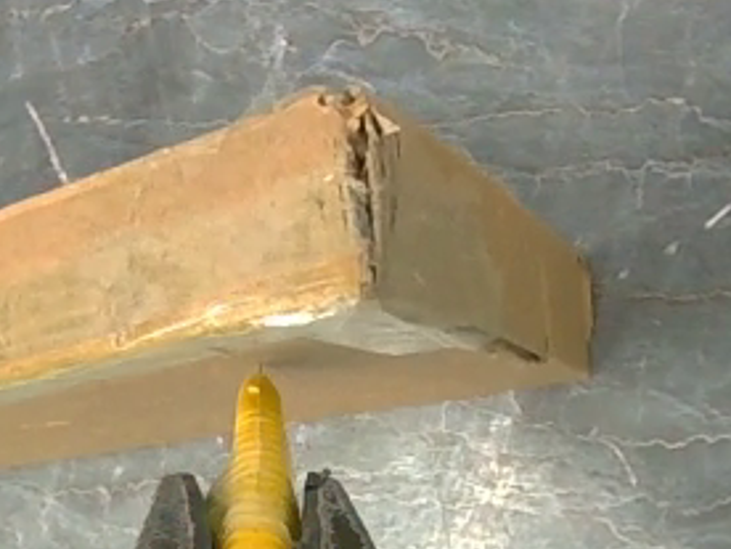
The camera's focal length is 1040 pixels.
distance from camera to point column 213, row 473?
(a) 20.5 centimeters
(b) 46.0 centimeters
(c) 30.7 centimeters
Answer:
c
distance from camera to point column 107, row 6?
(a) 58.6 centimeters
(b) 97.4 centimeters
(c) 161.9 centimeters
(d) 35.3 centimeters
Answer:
d
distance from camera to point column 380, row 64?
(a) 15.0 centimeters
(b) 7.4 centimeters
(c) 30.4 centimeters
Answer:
c
